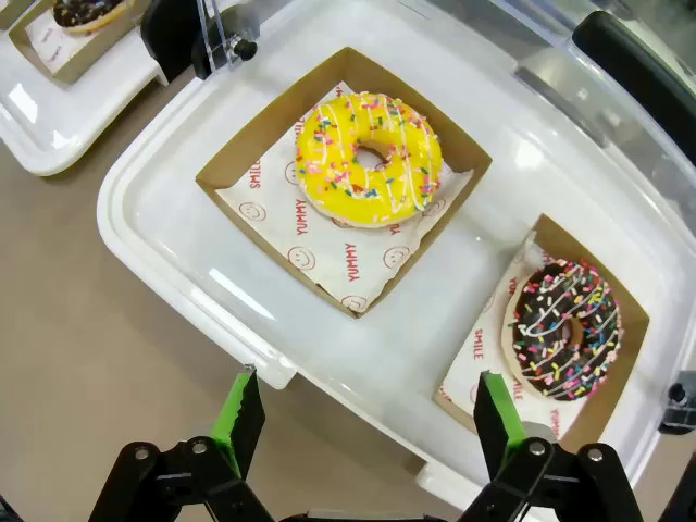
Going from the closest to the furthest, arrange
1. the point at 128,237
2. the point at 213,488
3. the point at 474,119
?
the point at 213,488, the point at 128,237, the point at 474,119

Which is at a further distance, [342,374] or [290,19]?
[290,19]

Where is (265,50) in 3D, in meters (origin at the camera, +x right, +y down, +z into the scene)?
(-0.061, -0.161, 0.254)

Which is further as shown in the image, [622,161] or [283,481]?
[622,161]

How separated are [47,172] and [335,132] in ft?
0.693

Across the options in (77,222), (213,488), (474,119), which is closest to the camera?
(213,488)

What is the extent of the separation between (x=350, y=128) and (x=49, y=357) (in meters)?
0.266

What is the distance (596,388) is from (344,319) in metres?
0.198

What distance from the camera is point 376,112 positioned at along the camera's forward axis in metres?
0.237

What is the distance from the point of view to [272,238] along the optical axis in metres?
0.243

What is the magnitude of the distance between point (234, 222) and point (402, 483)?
20.4 cm

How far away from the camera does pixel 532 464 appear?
86 millimetres

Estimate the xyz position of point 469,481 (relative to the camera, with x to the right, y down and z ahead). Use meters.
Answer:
(0.077, 0.136, 0.222)

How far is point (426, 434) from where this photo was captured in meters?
0.236

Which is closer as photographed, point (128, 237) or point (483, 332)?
point (128, 237)

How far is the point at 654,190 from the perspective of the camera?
0.282 metres

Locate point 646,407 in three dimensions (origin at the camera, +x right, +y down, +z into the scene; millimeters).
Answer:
(255, 117, 255)

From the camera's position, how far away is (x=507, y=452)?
0.099m

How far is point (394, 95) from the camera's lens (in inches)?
10.05

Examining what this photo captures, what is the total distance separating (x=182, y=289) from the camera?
0.219 meters

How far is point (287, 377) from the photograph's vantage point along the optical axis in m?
0.219

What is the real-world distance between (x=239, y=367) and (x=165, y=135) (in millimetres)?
161

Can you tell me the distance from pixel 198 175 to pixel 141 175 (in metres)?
0.048
